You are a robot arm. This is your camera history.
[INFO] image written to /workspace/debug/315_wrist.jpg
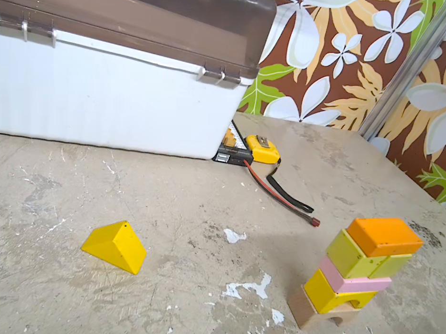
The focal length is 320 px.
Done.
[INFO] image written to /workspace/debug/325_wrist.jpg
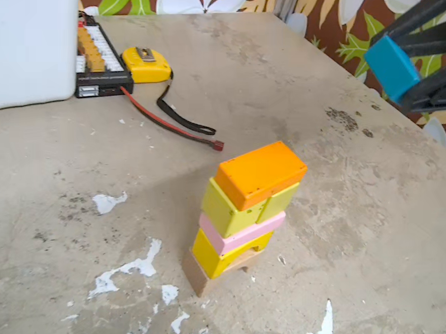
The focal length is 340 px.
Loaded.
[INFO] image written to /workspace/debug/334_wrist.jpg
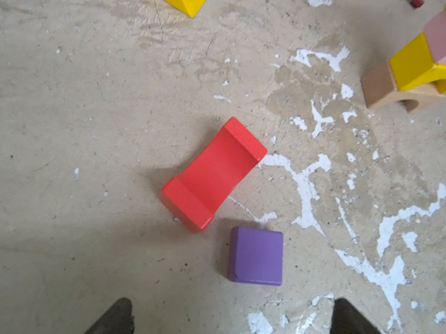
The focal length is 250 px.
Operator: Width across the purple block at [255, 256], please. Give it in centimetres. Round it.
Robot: 3 cm
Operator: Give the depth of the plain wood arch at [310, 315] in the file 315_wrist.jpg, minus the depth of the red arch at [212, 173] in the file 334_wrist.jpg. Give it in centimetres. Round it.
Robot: 15 cm
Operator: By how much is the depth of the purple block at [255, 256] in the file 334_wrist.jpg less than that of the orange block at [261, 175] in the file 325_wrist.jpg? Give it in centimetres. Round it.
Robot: 7 cm
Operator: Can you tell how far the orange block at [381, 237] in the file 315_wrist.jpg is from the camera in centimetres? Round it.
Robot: 26 cm
